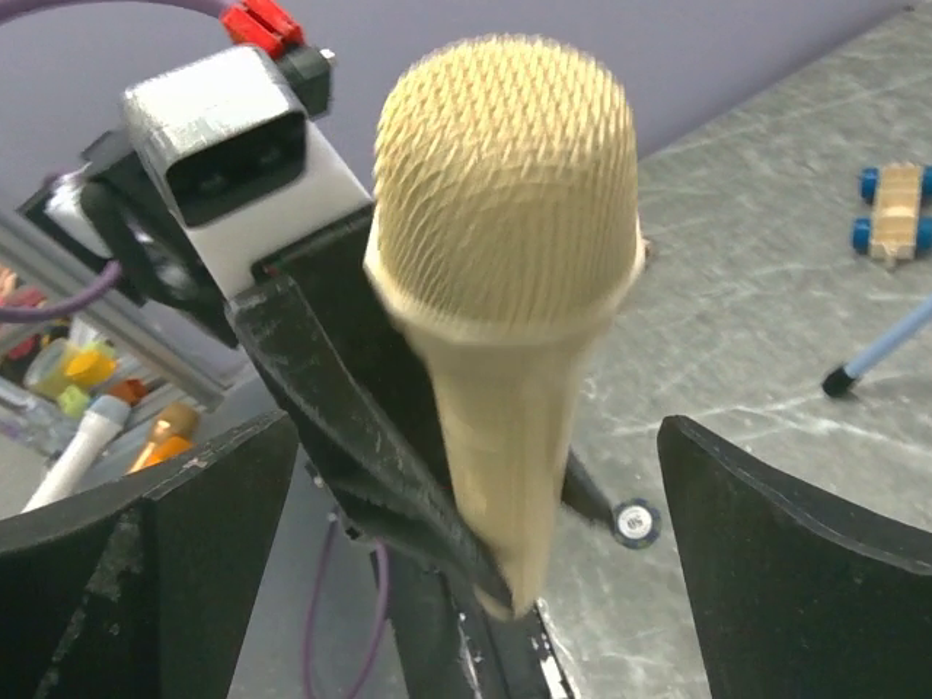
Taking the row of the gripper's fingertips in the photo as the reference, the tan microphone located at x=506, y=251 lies above it.
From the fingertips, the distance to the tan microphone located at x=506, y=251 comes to 0.061 m.
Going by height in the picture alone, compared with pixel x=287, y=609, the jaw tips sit higher.
